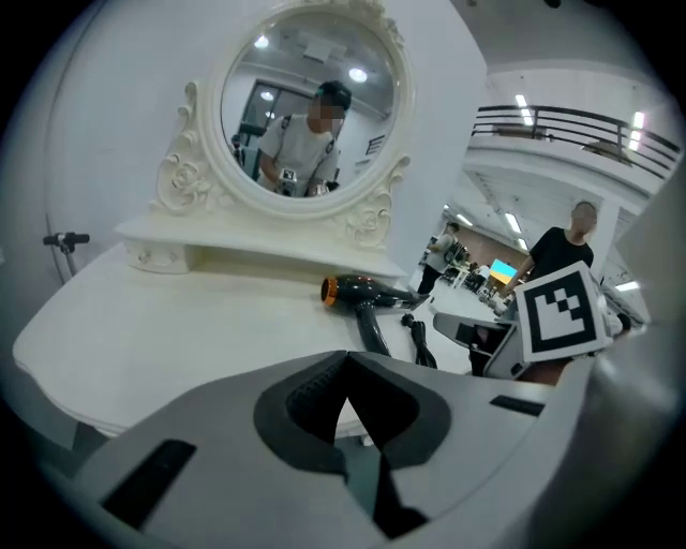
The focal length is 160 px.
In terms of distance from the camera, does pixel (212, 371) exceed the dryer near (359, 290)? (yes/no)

no

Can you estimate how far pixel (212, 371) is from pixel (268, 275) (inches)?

9.7 in

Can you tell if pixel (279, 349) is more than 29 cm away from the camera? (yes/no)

no

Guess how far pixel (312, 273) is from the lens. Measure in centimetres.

40.7 cm

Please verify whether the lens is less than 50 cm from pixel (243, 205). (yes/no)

yes

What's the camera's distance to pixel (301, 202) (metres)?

0.384 m

